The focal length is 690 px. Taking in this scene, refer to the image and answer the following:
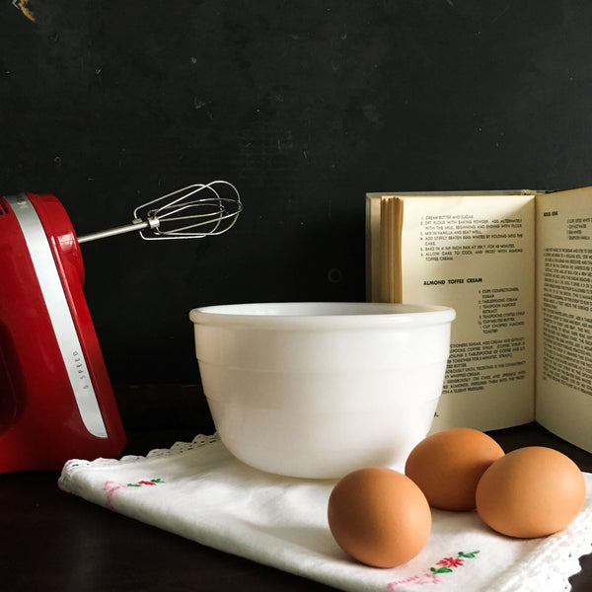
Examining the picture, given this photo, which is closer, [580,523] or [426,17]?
[580,523]

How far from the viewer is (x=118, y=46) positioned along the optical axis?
2.82ft

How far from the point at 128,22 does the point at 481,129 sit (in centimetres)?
46

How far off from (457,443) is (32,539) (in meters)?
0.35

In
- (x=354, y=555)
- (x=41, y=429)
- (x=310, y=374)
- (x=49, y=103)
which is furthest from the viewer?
(x=49, y=103)

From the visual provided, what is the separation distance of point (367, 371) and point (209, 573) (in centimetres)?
21

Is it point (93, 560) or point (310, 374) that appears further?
point (310, 374)

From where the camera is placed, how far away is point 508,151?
0.89 meters

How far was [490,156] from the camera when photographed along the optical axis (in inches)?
34.9

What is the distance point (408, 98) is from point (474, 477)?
1.69ft

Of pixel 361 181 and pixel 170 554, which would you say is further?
pixel 361 181

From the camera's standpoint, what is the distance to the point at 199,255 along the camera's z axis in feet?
2.90

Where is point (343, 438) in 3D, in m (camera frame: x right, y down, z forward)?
(0.04, 0.12, 0.60)

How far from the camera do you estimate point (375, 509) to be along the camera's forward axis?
17.9 inches

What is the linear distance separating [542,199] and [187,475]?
489mm

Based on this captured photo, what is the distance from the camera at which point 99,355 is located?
714 mm

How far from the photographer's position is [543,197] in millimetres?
780

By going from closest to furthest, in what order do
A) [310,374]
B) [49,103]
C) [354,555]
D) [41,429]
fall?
[354,555]
[310,374]
[41,429]
[49,103]

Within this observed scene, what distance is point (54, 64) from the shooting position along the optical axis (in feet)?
2.82

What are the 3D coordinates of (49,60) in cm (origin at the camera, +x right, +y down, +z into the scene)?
(-31, -29, 86)

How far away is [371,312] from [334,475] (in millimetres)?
204

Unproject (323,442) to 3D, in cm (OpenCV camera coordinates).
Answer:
(2, 13, 60)

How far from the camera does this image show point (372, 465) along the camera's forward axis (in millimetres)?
615
